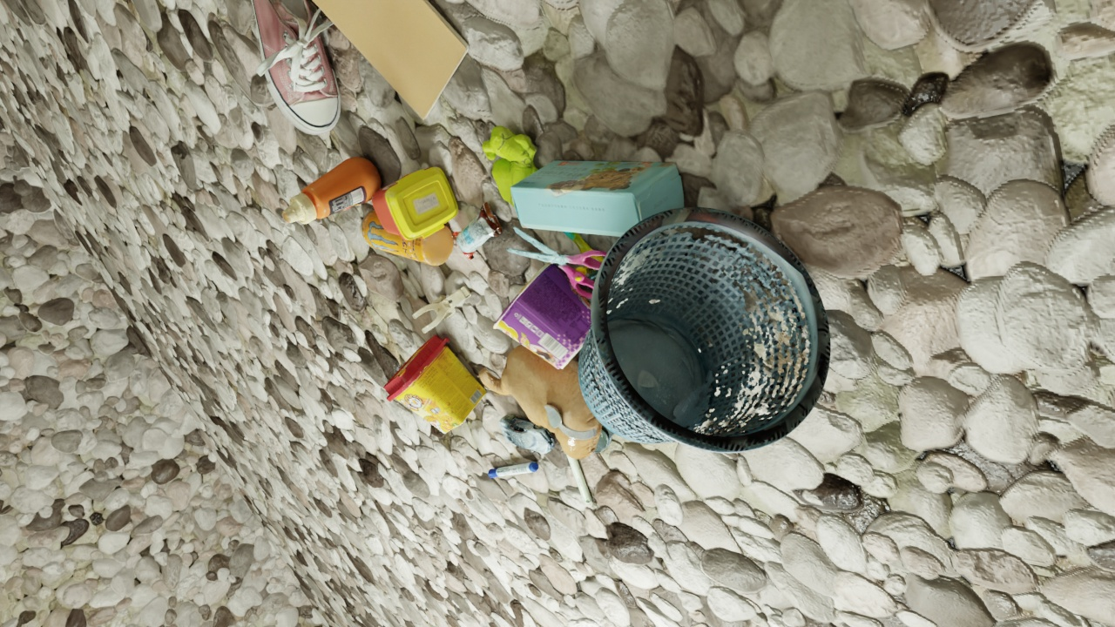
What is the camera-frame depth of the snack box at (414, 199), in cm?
105.1
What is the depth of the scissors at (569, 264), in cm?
88.9
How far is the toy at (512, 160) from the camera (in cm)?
92.0
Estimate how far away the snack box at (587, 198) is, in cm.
82.7
